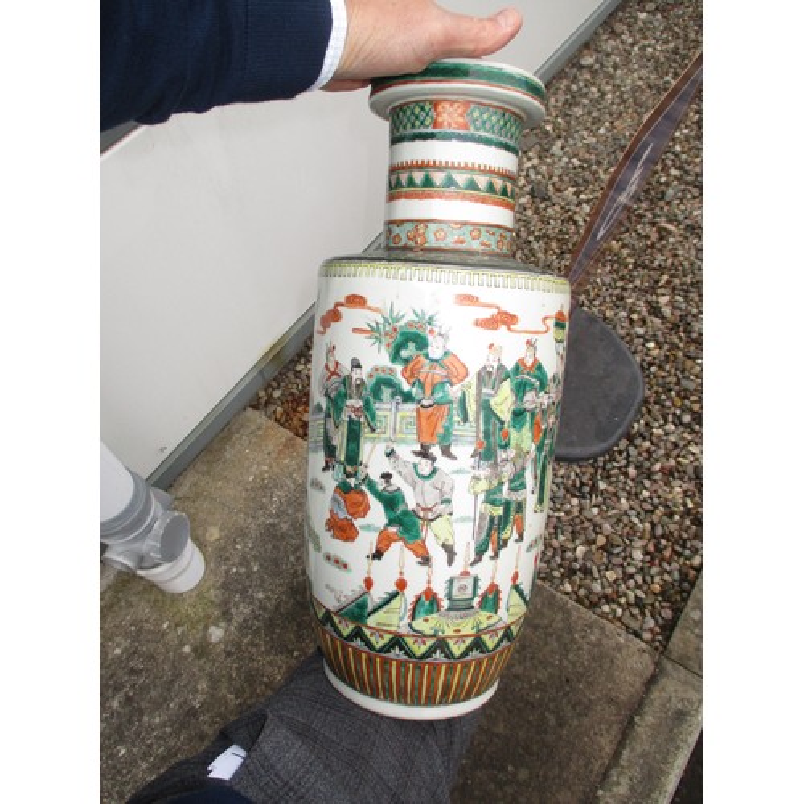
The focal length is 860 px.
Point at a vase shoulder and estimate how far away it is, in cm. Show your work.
Position in the image: (443, 261)
Edge pixels: (324, 261), (568, 283)
Size in the image = √((568 − 324)² + (283 − 261)²) = 245 px
True size ≈ 16.1 cm
Depth = focal length × true size / size in the image = 860 × 16.1 / 245 = 56.5 cm
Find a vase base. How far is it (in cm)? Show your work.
Position in the image: (409, 709)
Edge pixels: (330, 682), (484, 703)
Size in the image = √((484 − 330)² + (703 − 682)²) = 155 px
True size ≈ 11.1 cm
Depth = focal length × true size / size in the image = 860 × 11.1 / 155 = 61.6 cm
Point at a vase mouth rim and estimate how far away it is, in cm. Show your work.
Position in the image: (463, 87)
Edge pixels: (372, 86), (544, 89)
Size in the image = √((544 − 372)² + (89 − 86)²) = 172 px
True size ≈ 11.6 cm
Depth = focal length × true size / size in the image = 860 × 11.6 / 172 = 58.0 cm
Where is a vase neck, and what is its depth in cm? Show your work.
Position in the image: (455, 156)
Edge pixels: (438, 250), (471, 63)
Size in the image = √((471 − 438)² + (250 − 63)²) = 190 px
True size ≈ 13.1 cm
Depth = focal length × true size / size in the image = 860 × 13.1 / 190 = 59.3 cm
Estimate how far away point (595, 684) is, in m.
0.825
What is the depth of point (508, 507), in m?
0.576
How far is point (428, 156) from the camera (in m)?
0.596
